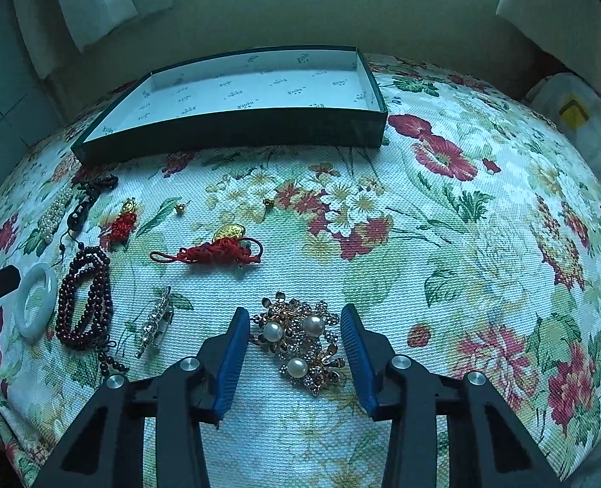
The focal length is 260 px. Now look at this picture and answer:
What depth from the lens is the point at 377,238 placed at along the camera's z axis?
0.15m

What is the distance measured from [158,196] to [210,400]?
0.566 feet

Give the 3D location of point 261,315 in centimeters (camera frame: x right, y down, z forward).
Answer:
(-2.0, 3.6, 12.6)

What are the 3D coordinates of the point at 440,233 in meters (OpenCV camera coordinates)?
(0.092, -0.007, 0.154)

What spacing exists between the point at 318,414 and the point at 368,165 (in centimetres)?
17.1

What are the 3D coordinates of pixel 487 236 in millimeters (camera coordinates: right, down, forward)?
(133, -6, 151)

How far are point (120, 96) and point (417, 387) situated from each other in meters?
0.44

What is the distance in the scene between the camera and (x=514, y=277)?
5.18 inches

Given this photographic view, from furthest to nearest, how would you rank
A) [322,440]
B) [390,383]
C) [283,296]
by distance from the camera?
1. [283,296]
2. [322,440]
3. [390,383]

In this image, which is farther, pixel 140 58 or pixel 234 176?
pixel 140 58

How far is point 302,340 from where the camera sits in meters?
0.12

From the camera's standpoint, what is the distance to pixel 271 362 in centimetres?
11.7

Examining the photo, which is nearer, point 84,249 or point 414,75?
point 84,249

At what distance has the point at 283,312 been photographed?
4.86 inches

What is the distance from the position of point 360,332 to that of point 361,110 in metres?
0.15

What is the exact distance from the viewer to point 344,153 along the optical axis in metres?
0.20

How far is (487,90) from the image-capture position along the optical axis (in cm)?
34.3

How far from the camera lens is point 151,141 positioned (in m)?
0.20

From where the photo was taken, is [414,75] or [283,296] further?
[414,75]

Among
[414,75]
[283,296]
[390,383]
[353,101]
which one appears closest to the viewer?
[390,383]

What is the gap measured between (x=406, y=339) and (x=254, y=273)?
0.296ft

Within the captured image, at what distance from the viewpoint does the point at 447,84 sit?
30.1 cm

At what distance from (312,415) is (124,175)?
0.827 ft
